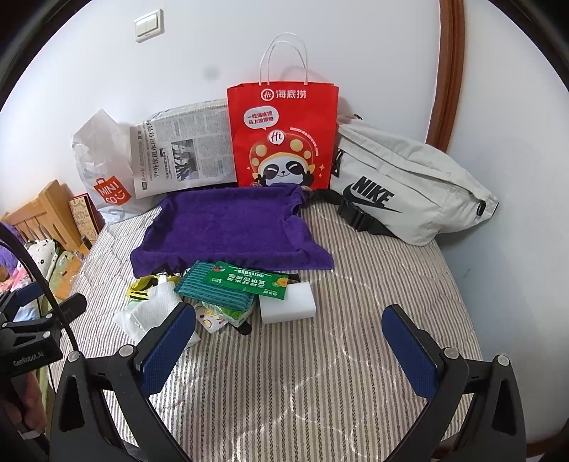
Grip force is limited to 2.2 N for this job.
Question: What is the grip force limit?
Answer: 2.2 N

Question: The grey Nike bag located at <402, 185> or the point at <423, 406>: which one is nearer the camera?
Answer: the point at <423, 406>

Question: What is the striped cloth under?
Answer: The striped cloth lies under the purple fabric item, the bags and the small packets.

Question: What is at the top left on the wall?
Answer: It is a white wall switch.

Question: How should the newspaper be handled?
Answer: Grip it gently by its edge so the thin paper doesn't tear or crumple.

